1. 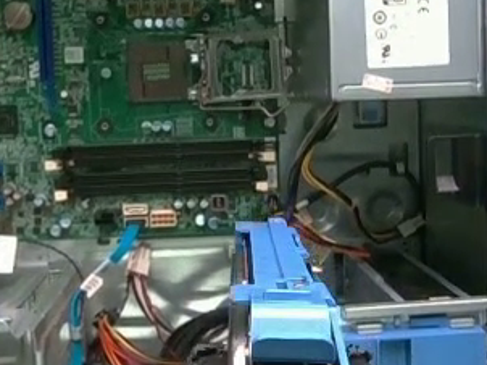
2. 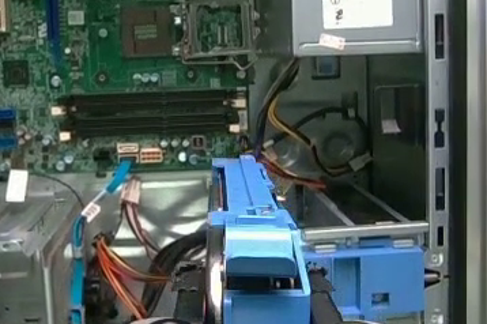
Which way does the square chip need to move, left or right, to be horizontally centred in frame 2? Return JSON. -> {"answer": "right"}
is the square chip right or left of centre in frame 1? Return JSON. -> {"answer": "left"}
